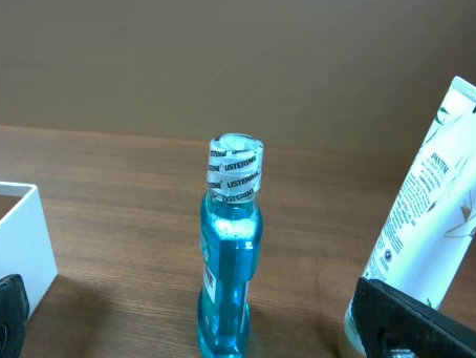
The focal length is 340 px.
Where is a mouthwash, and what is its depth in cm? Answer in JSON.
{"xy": [231, 264], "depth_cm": 19.6}
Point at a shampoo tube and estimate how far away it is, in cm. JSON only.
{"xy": [438, 216], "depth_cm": 18.0}
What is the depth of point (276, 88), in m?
0.558
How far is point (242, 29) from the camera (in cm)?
52.2
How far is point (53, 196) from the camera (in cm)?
45.5
